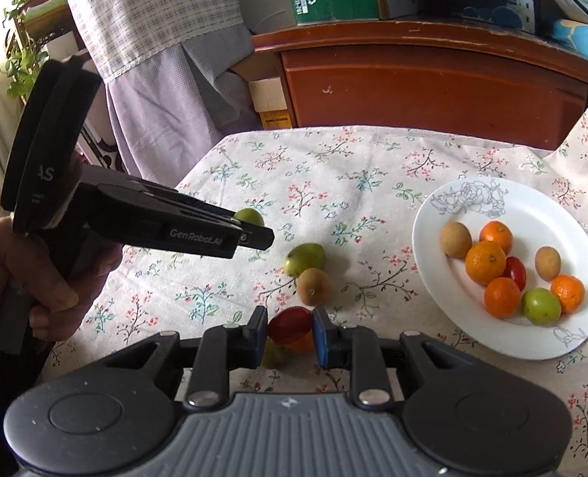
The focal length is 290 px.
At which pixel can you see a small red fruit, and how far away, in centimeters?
(289,324), 13.6 centimeters

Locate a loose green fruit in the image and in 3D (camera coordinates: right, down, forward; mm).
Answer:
(306, 258), at (10, 16, 237)

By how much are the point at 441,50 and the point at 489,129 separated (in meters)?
0.12

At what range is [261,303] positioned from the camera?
241 mm

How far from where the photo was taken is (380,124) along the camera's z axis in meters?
0.38

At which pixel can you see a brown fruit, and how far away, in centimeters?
(313,286), 21.8 centimeters

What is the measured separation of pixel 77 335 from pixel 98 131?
2.141 feet

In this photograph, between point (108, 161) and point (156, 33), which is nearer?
point (156, 33)

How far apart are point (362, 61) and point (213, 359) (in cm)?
37.4

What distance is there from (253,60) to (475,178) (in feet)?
1.89

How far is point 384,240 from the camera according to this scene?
260mm

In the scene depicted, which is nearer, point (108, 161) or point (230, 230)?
point (230, 230)

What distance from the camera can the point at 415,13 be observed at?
1.279 feet

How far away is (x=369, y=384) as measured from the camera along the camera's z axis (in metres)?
0.06

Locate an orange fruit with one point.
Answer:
(302,344)

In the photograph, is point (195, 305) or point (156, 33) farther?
point (156, 33)

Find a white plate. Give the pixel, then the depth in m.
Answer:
(526, 205), 0.237 m

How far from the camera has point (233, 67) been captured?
54.8 centimetres

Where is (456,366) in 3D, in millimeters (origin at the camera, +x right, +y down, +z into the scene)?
(46, 36, 68)

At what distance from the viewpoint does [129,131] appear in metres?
0.58

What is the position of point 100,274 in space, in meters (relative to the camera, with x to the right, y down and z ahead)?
(-0.121, 0.022, 0.152)

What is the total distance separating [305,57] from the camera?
1.124 ft
